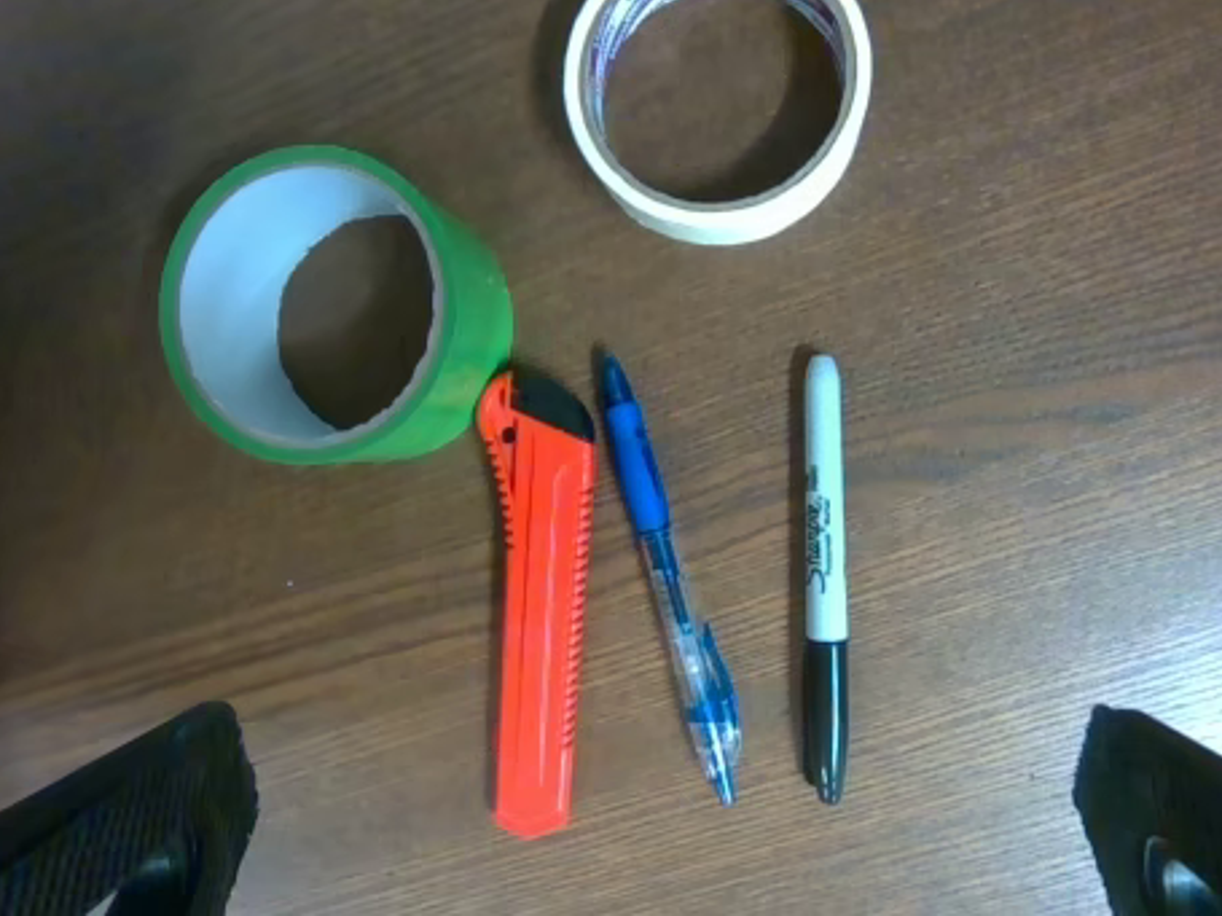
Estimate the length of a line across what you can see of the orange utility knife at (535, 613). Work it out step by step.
Actual size: about 14.7 cm
Opposite edges: (535, 377), (535, 836)
Apparent size = 836 - 377 = 459 px
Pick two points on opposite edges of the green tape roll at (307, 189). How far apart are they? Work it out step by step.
Actual size: about 8.8 cm
Opposite edges: (234, 445), (420, 196)
Apparent size = sqrt((420 - 234)^2 + (445 - 196)^2) = 311 px
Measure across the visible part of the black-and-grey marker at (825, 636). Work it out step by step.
Actual size: about 13.7 cm
Opposite edges: (825, 355), (825, 801)
Apparent size = 801 - 355 = 446 px
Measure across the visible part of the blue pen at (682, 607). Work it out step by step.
Actual size: about 14.4 cm
Opposite edges: (610, 354), (735, 793)
Apparent size = sqrt((735 - 610)^2 + (793 - 354)^2) = 456 px
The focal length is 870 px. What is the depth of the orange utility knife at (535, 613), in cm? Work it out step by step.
Distance from the camera = focal length * actual size / apparent size = 870 * 14.7 / 459 = 27.9 cm
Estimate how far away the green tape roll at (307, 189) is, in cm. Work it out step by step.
Distance from the camera = focal length * actual size / apparent size = 870 * 8.8 / 311 = 24.6 cm
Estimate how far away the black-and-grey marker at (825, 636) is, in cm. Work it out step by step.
Distance from the camera = focal length * actual size / apparent size = 870 * 13.7 / 446 = 26.7 cm
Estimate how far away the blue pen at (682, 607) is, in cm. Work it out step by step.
Distance from the camera = focal length * actual size / apparent size = 870 * 14.4 / 456 = 27.5 cm
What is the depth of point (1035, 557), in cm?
26.8
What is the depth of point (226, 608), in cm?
29.9
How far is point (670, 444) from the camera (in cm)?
28.1
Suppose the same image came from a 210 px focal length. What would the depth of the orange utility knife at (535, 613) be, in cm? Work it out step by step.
Distance from the camera = focal length * actual size / apparent size = 210 * 14.7 / 459 = 6.7 cm
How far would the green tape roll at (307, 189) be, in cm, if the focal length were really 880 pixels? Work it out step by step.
Distance from the camera = focal length * actual size / apparent size = 880 * 8.8 / 311 = 24.9 cm
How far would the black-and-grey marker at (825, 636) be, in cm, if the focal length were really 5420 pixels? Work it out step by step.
Distance from the camera = focal length * actual size / apparent size = 5420 * 13.7 / 446 = 166.5 cm
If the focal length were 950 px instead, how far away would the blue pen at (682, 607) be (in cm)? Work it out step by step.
Distance from the camera = focal length * actual size / apparent size = 950 * 14.4 / 456 = 30.0 cm
